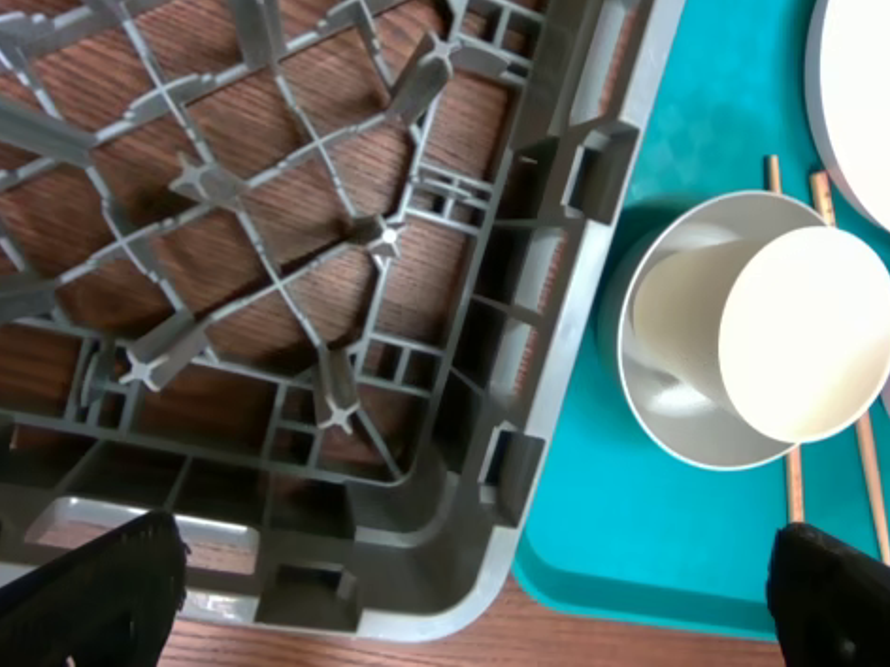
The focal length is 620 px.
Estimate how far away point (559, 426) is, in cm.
29.2
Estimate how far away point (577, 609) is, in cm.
29.7
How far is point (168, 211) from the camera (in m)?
0.234
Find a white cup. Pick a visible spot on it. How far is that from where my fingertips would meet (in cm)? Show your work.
Where the fingertips would meet: pixel (473, 546), depth ≈ 9.5 cm
White cup: pixel (764, 315), depth ≈ 20.9 cm
Ahead = object depth - fingertip depth = 20.9 - 9.5 = 11.4 cm
Right of the fingertips ≈ 9.9 cm
Down from the fingertips ≈ -3.9 cm
Distance = √(ahead² + right² + down²) = √(11.4² + 9.9² + (-3.9)²) = 15.6 cm
